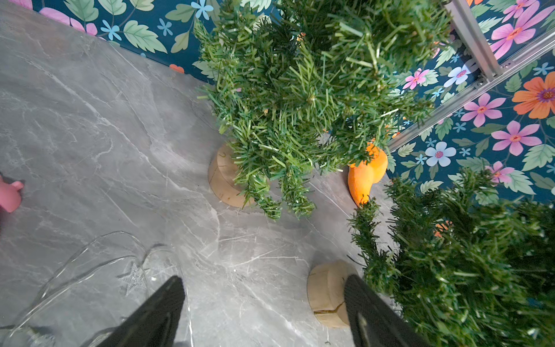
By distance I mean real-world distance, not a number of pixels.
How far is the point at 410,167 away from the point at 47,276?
3.287ft

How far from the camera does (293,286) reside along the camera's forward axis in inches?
13.03

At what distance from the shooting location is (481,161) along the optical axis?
61.7 cm

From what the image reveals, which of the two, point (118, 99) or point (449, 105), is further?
point (449, 105)

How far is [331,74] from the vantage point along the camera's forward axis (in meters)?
0.150

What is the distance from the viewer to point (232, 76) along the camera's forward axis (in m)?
0.174

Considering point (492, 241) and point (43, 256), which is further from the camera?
point (43, 256)

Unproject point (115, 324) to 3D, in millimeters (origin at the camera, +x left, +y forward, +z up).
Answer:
(159, 202, -147)

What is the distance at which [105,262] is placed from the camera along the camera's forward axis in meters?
0.221

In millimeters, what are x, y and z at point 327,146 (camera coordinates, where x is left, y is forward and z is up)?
(-67, 219, 30)

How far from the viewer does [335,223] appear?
47.2 cm

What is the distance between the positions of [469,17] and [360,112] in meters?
0.531

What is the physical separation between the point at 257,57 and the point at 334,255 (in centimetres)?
38.6

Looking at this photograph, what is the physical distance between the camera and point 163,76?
409 mm

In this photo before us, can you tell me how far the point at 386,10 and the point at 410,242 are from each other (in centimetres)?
19.6

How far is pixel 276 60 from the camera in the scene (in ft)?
0.639

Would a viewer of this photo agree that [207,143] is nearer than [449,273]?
No

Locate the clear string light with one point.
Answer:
(133,278)
